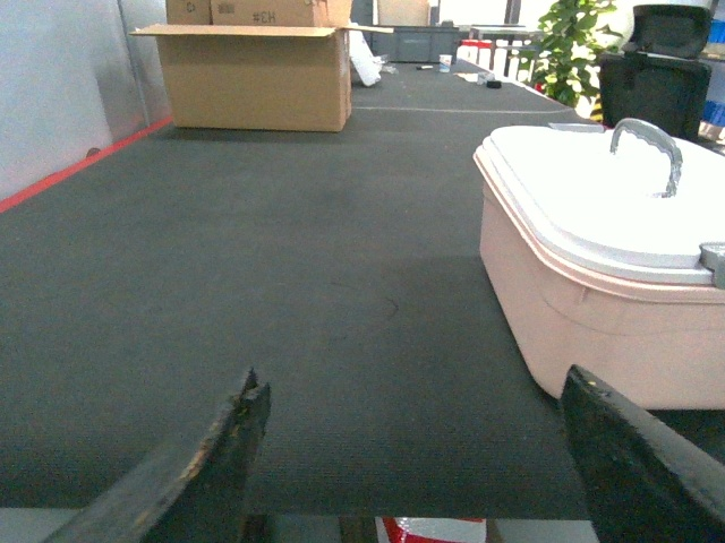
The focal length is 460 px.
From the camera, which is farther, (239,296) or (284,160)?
(284,160)

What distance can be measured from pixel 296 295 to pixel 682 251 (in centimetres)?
37.2

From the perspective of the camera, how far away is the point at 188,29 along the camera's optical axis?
1037 mm

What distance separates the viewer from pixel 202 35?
103.5 centimetres

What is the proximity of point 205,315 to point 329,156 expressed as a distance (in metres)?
0.613

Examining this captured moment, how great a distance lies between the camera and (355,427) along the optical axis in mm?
368

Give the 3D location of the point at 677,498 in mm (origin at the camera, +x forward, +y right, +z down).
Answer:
(65, 45, 32)

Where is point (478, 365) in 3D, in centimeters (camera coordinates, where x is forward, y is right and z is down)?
(42.3, 10.2, 7.9)

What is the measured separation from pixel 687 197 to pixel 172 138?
3.639 ft

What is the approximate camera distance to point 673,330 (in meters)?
0.303

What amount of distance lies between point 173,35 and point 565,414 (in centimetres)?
119.2

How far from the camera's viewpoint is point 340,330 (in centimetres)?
46.9

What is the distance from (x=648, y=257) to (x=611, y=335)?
0.200ft

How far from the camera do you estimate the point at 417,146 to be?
3.598 ft

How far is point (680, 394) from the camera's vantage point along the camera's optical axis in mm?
345

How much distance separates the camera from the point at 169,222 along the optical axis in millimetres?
698

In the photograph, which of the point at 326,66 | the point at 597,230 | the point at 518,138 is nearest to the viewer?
the point at 597,230

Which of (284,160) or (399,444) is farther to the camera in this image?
(284,160)

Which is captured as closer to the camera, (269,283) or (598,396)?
(598,396)

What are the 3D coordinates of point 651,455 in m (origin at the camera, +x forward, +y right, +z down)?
(0.071, 0.045, 0.027)

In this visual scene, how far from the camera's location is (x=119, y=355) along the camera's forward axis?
1.419ft

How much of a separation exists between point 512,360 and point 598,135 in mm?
271

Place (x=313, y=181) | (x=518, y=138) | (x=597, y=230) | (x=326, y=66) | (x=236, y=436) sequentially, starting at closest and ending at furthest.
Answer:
(x=236, y=436)
(x=597, y=230)
(x=518, y=138)
(x=313, y=181)
(x=326, y=66)
